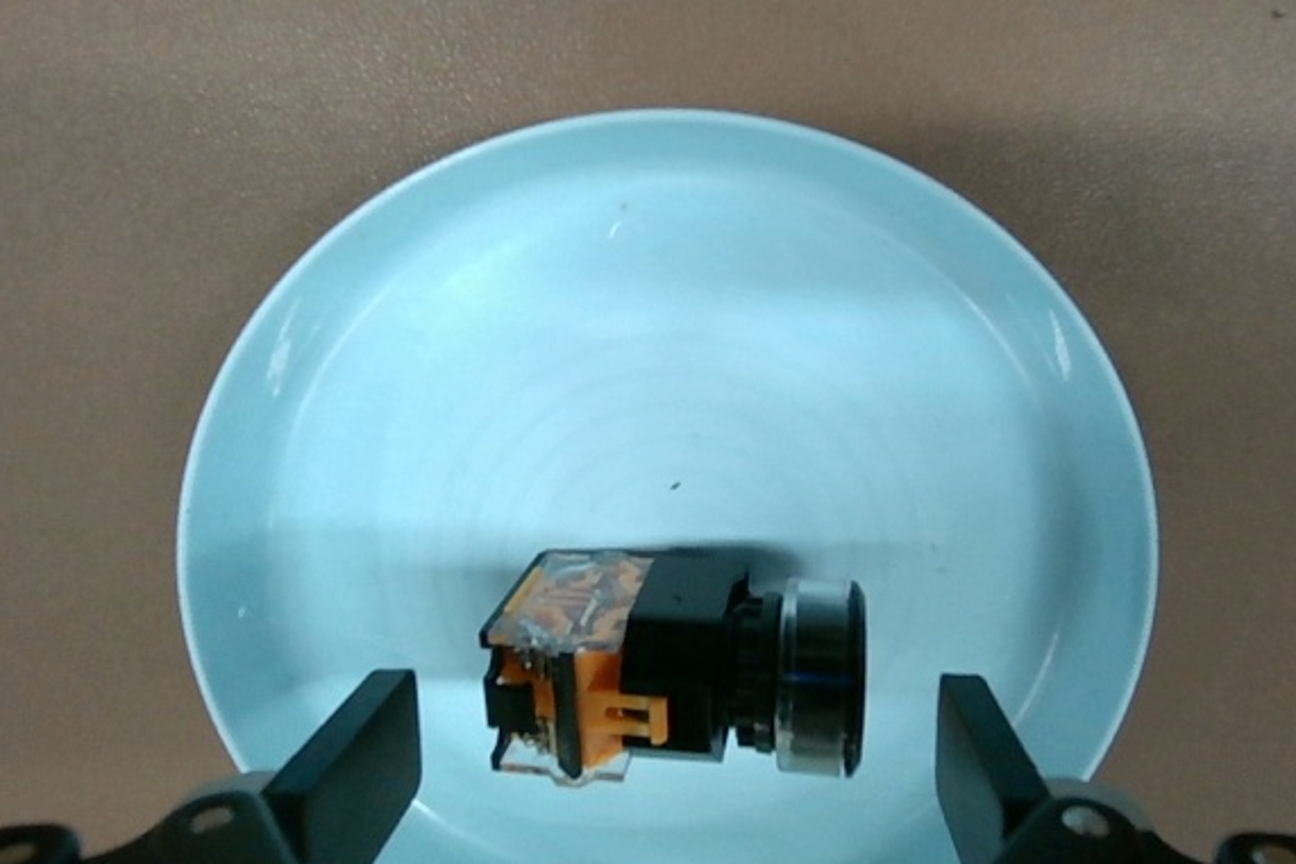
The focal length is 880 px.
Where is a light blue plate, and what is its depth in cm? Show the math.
Pixel: (618, 329)
Edge pixels: (180, 518), (1151, 518)
Size in pixels = 1151 − 180 = 971 px
Actual size ≈ 18.0 cm
Distance from the camera = focal length × actual size / size in pixels = 880 × 18.0 / 971 = 16.3 cm
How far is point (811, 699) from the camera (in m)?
0.153
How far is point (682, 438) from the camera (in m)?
0.177
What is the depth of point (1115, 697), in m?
0.176
